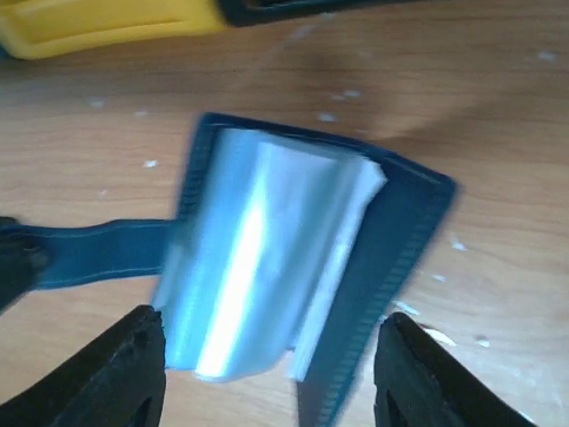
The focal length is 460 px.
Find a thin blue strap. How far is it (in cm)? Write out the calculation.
Position in the image: (119, 249)
Edges: (86, 227), (88, 282)
Apparent size = √((88 − 86)² + (282 − 227)²) = 55 px
Real size ≈ 1.7 cm
Distance from the camera = focal length × real size / apparent size = 460 × 1.7 / 55 = 14.2 cm
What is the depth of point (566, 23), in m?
0.167
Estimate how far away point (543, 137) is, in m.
0.173
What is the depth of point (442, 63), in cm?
18.5
